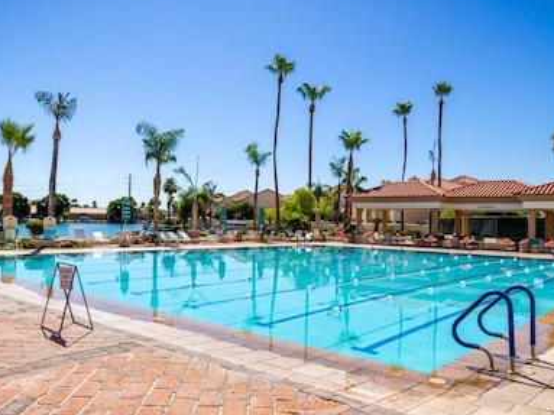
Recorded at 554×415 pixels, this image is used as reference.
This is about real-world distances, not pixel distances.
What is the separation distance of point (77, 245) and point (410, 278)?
16.9 meters

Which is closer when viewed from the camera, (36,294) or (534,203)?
(36,294)

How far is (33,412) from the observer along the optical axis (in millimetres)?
3753

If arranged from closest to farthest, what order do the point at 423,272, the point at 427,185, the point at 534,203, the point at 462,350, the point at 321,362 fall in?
the point at 321,362
the point at 462,350
the point at 423,272
the point at 534,203
the point at 427,185

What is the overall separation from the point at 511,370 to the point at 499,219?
33.3 metres

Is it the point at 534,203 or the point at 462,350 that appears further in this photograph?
the point at 534,203

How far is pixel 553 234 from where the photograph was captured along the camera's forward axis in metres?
27.8

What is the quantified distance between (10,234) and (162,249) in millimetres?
7088

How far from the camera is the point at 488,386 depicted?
4980 millimetres

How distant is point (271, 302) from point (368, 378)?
6.79 meters

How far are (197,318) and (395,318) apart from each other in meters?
4.36

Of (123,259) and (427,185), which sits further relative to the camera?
(427,185)

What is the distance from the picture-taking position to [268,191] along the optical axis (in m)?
69.7

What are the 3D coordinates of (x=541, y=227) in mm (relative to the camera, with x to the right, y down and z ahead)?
(22186, 1745, 38841)

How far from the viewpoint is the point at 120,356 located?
5.54 m

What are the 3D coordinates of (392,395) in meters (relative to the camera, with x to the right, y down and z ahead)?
(1.16, 1.89, 4.59)

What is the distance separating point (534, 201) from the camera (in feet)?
88.8

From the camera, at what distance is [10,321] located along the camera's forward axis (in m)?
7.24

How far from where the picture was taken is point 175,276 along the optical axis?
1586cm

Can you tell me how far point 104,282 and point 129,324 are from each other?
6994mm

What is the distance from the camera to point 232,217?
63040 mm

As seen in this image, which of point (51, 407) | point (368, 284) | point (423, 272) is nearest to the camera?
point (51, 407)

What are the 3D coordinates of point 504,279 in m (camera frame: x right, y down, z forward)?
(8.23, 2.64, 16.72)
